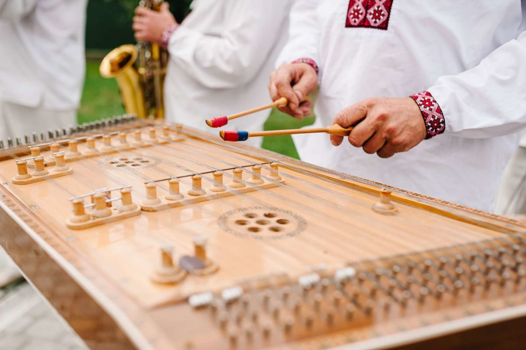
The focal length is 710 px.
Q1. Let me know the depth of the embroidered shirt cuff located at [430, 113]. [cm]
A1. 106.6 centimeters

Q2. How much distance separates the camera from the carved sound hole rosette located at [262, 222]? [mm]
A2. 921 millimeters

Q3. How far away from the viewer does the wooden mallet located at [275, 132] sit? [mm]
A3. 1059 millimeters

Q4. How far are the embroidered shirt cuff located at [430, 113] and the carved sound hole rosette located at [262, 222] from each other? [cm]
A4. 33.0 centimeters

